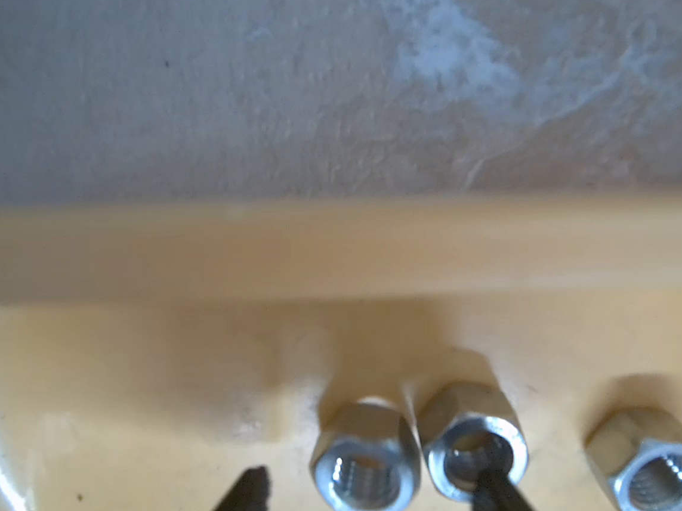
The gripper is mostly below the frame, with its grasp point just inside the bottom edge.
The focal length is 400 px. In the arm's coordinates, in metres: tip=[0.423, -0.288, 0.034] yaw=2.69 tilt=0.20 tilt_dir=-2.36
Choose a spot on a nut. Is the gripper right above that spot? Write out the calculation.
Nut: at (643, 452)
Going straight down, the gripper lands at: (381, 490)
Error right in the picture ≈ 0.061 m
Error up in the picture ≈ 0.009 m
Picture right, in the arm's axes = (cos(yaw), sin(yaw)) = (cos(2.69), sin(2.69)) = (-0.900, 0.436)
Picture up, in the arm's axes = (-sin(yaw), cos(yaw)) = (-0.436, -0.900)
Move = error right * picture right + error up * picture up = 0.061 * (-0.900, 0.436) + 0.009 * (-0.436, -0.900) = (-0.059, 0.018) m
Goal = tip + move = (0.423, -0.288) + (-0.059, 0.018) = (0.364, -0.270) m
Distance to move = sqrt((-0.059)^2 + 0.018^2) = 0.062 m
Lined up (within 0.02 m)? 0.062 >= 0.02, so no
